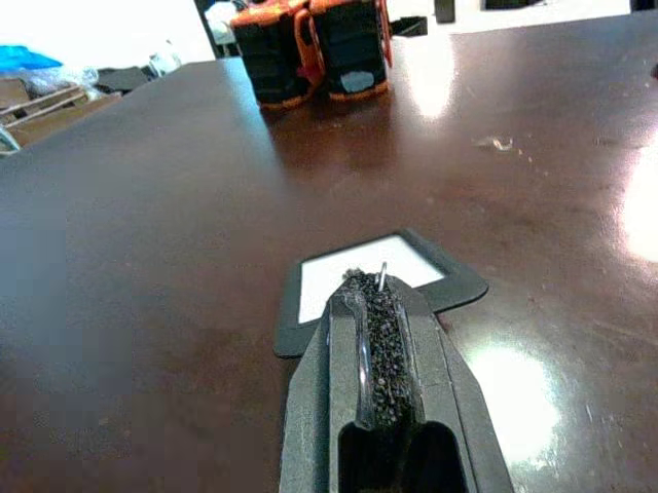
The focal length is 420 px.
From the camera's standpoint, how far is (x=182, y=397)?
0.167m

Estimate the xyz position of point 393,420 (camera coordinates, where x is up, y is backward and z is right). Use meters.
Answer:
(-0.029, -0.067, 0.010)

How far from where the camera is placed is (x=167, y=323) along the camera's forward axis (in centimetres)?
20.6

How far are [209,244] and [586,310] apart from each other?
20.0 centimetres

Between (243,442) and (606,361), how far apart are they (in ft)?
0.421

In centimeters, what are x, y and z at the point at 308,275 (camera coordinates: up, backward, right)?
(-1.4, -17.3, -0.9)

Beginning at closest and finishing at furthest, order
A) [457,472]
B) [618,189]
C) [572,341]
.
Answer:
[457,472], [572,341], [618,189]

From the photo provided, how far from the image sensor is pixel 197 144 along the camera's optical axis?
41.1 centimetres

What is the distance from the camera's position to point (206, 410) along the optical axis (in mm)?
159

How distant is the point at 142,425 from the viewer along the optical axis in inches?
6.31

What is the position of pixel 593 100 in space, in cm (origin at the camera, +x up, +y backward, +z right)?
(10.2, -29.7, 18.8)

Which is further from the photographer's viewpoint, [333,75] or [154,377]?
[333,75]

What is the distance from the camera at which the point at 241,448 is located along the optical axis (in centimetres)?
14.4

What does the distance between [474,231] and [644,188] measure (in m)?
0.087

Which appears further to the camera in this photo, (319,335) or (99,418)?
(99,418)

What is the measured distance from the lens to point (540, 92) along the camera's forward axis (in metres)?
0.328

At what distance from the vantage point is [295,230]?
24.6 centimetres

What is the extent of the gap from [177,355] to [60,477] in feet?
0.189

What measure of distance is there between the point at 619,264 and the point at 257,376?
0.513 feet

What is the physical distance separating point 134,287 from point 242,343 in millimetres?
94

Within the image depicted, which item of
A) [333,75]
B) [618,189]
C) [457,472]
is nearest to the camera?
[457,472]

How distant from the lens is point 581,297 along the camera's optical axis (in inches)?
6.45

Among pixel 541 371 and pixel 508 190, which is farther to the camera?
pixel 508 190
